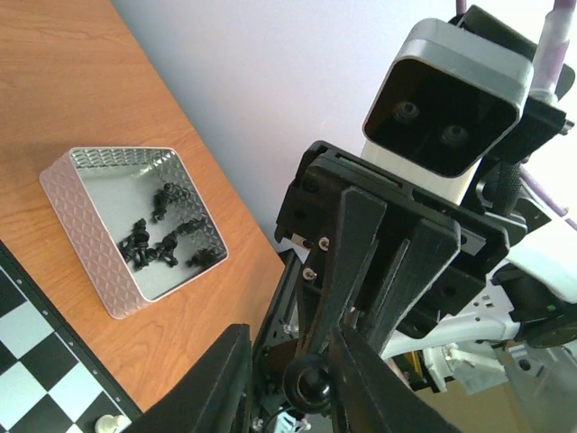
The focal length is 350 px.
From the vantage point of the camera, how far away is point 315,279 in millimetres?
170

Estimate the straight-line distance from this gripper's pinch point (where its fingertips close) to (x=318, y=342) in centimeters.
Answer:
2.3

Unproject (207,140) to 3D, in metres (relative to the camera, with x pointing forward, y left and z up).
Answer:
(0.732, 0.162, 0.160)

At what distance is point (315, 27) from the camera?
2.027 feet

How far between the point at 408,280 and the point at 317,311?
0.036 metres

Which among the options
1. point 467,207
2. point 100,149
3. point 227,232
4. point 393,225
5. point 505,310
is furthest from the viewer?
point 227,232

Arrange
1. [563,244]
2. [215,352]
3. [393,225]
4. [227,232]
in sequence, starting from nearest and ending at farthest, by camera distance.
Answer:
[215,352] → [393,225] → [563,244] → [227,232]

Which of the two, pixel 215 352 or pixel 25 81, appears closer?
pixel 215 352

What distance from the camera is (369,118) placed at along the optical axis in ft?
0.436

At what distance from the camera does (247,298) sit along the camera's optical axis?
56.8 centimetres

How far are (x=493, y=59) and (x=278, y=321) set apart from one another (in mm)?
544

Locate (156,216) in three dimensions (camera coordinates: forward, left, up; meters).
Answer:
(0.458, 0.168, 0.002)

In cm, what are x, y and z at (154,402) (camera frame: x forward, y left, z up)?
(34.9, 13.1, -18.5)

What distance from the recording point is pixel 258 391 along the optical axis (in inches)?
18.43

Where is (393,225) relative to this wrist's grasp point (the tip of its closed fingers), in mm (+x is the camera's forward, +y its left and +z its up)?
(55, -45, 32)

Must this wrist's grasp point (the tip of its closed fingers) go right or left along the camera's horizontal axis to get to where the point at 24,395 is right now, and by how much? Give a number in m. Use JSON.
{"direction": "left", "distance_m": 0.186}

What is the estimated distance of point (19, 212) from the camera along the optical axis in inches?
12.46

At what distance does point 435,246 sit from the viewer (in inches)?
5.42

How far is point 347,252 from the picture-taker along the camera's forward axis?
13.1 cm

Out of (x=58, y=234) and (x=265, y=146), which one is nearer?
(x=58, y=234)

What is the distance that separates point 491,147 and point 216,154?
66.6cm

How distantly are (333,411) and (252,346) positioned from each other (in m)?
0.466

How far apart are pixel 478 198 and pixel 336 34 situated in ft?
1.635

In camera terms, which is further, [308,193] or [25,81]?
[25,81]

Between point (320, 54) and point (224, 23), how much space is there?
0.185 m

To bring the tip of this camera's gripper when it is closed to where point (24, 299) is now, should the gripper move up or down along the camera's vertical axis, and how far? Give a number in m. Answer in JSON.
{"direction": "down", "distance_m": 0.029}

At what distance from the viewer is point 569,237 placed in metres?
0.302
